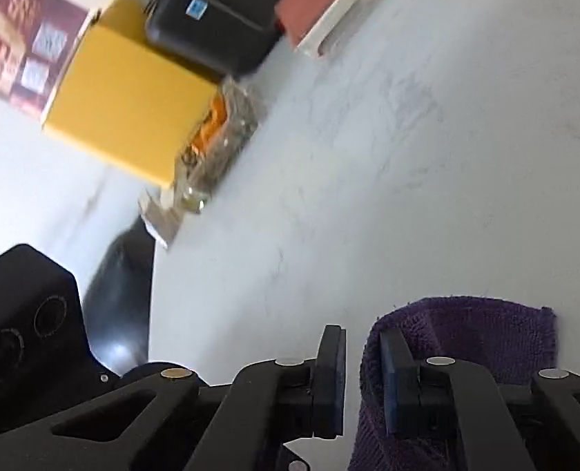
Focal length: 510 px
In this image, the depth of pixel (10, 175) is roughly 957 millimeters.
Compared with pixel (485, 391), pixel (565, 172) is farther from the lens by 113 millimeters.
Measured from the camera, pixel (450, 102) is 284 millimeters away.
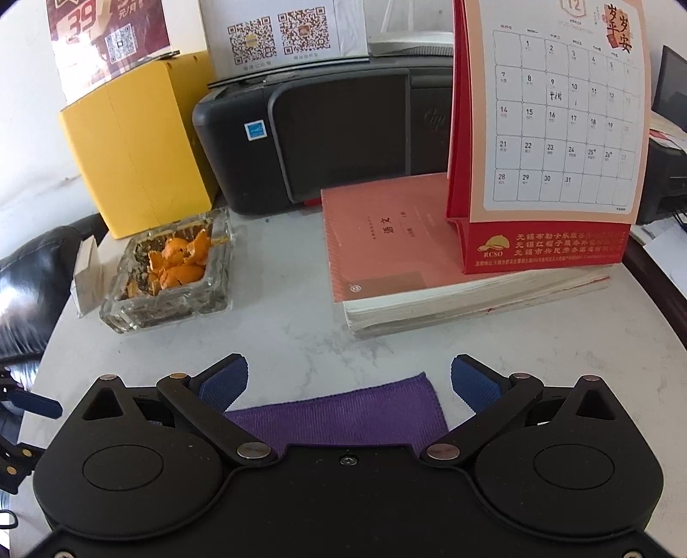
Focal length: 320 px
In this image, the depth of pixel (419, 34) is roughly 343 millimeters.
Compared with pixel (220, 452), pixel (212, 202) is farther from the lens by 345 millimeters.
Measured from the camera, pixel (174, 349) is 244 millimeters away.
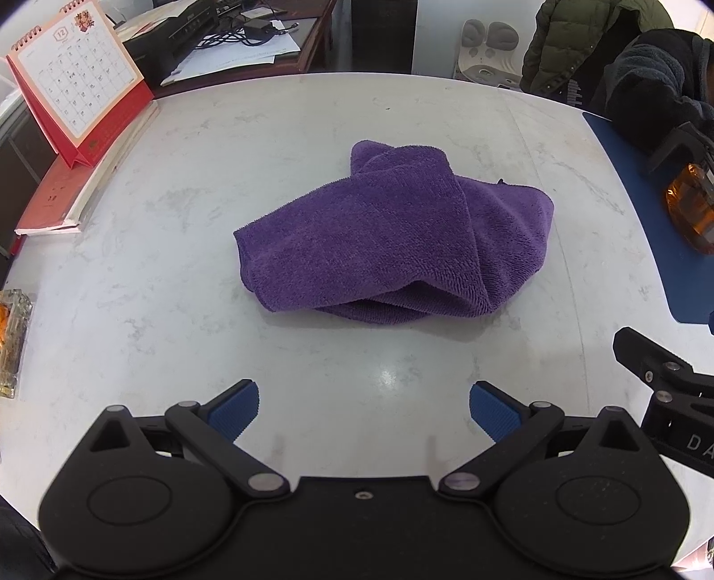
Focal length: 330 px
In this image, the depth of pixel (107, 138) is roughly 318 millimeters.
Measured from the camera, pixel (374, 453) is 219 millimeters away.
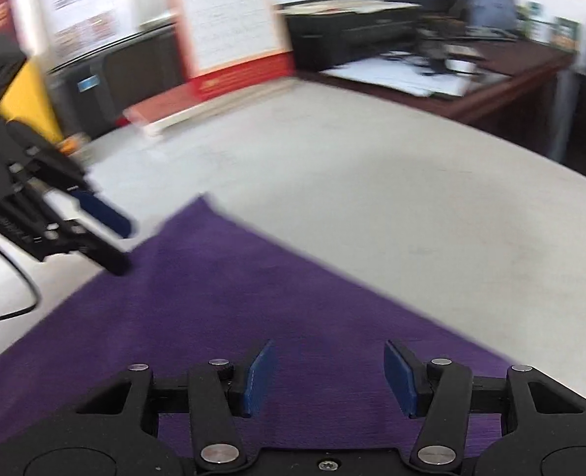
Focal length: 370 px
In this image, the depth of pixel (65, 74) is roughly 540 millimeters.
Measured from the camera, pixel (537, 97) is 1148 millimeters away.
